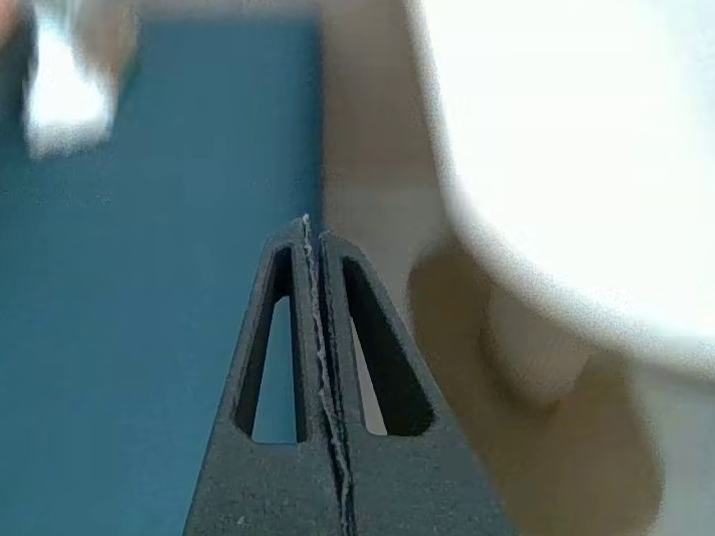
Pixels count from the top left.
distance from camera to point column 387, row 222 (centimetres)? Leave out the unit.
=> 165.0
Camera distance of point column 522, row 100 (centimetres)? Leave out the unit.
=> 54.6
I'd like the distance from the camera to point column 535, row 50. I need it in centimetres. Leave out the unit.
=> 61.2
Which one is deeper in the image, point column 532, row 191 or point column 296, row 28?
=> point column 296, row 28
What's the depth of point column 203, row 97 in this frame (centimetres)? Leave out the unit.
=> 108.3
